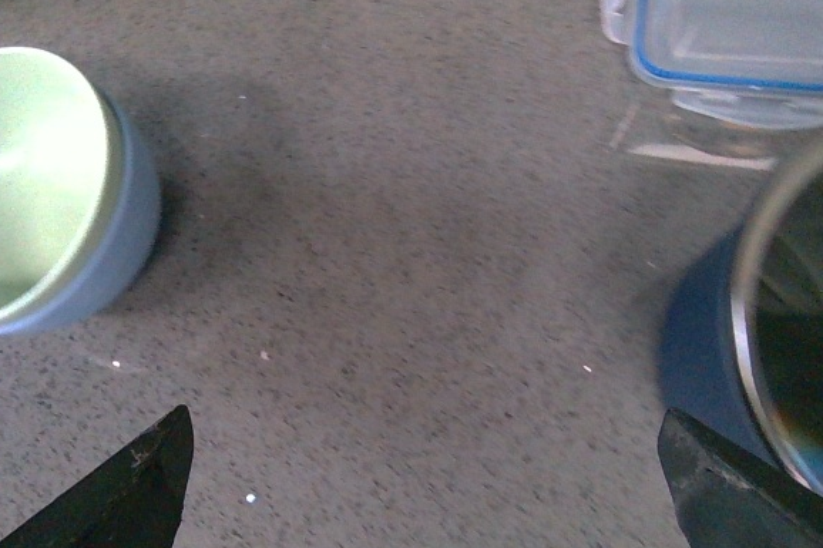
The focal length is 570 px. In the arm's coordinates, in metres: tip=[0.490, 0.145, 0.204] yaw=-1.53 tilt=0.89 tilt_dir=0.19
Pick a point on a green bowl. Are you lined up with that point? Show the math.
Green bowl: at (14, 134)
Where the gripper would land if it went straight down: (447, 474)
Gap right in the image ≈ -0.222 m
Gap up in the image ≈ 0.168 m
Image right, in the arm's axes = (cos(yaw), sin(yaw)) = (cos(-1.53), sin(-1.53)) = (0.041, -0.999)
Image up, in the arm's axes = (-sin(yaw), cos(yaw)) = (0.999, 0.041)
Move = gap right × image right + gap up × image up = -0.222 × (0.041, -0.999) + 0.168 × (0.999, 0.041) = (0.159, 0.229) m
Goal = tip + move = (0.490, 0.145) + (0.159, 0.229) = (0.649, 0.374) m
Distance to move = √(0.159² + 0.229²) = 0.279 m
Lined up (within 0.02 m)? 0.279 ≥ 0.02, so no
